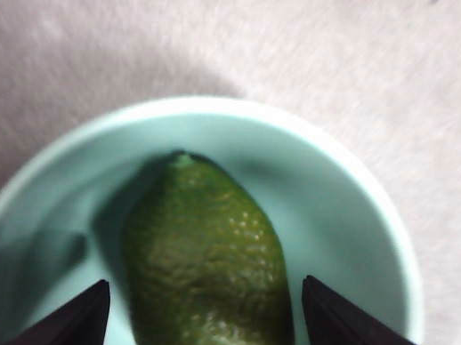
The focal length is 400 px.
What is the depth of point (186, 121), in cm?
10.6
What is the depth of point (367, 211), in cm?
11.4
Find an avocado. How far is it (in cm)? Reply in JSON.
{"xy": [211, 280], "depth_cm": 10.6}
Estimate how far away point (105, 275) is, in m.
0.15
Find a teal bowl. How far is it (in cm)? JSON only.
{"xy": [24, 180], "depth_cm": 9.9}
